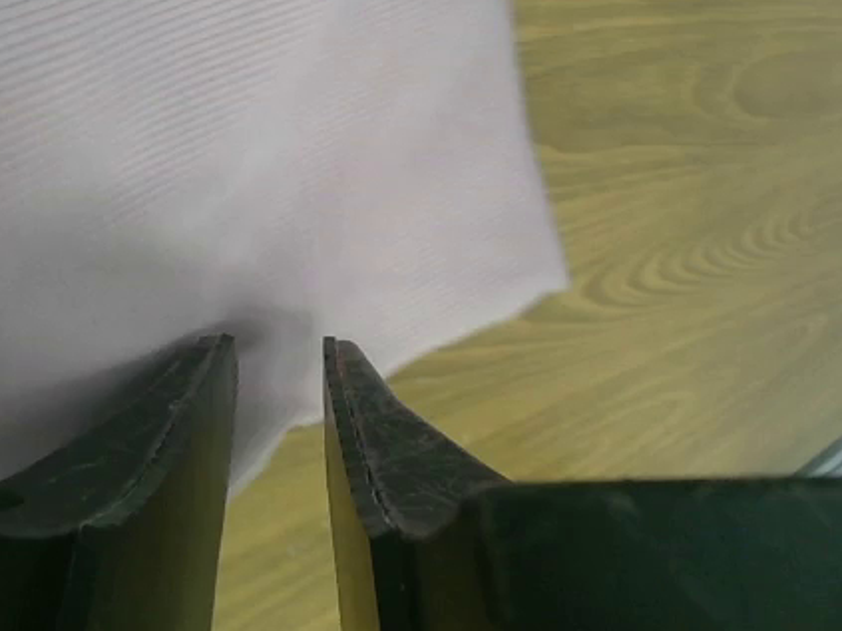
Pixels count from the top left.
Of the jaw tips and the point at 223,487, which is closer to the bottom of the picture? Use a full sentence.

The point at 223,487 is closer to the bottom edge than the jaw tips.

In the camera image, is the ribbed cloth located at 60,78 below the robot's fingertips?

No.

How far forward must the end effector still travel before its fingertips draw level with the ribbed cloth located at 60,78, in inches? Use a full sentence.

The approach-axis offset between the TCP and the ribbed cloth located at 60,78 is 1.3 inches.

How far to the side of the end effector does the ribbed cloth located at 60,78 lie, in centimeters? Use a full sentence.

For the fingers to line up with the ribbed cloth located at 60,78, the hand should shift 3.9 centimeters left.

